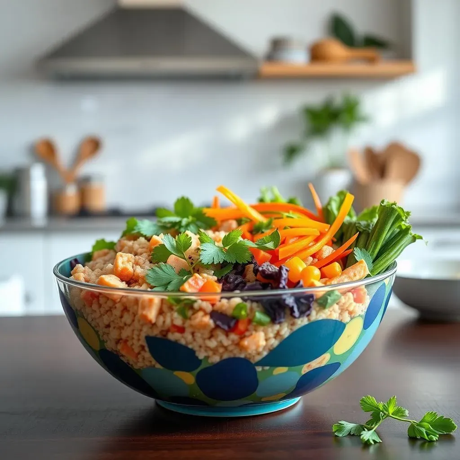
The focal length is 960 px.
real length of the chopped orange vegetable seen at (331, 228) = 6.0 cm
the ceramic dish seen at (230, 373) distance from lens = 66.8 cm
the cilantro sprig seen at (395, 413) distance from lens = 68.3 cm
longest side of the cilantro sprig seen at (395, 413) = 8.7 cm
